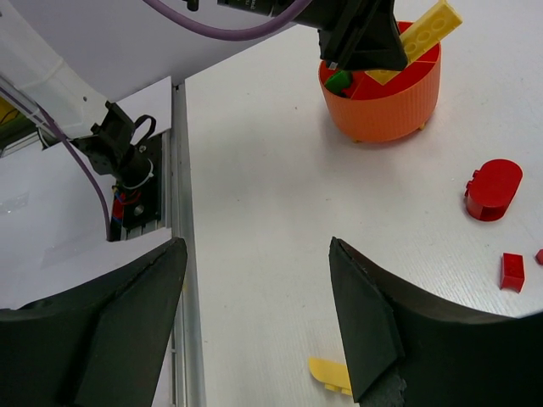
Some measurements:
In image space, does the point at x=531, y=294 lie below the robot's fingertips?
Yes.
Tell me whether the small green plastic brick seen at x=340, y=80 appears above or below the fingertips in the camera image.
Above.
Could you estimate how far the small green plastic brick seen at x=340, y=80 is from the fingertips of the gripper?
13.9 in.
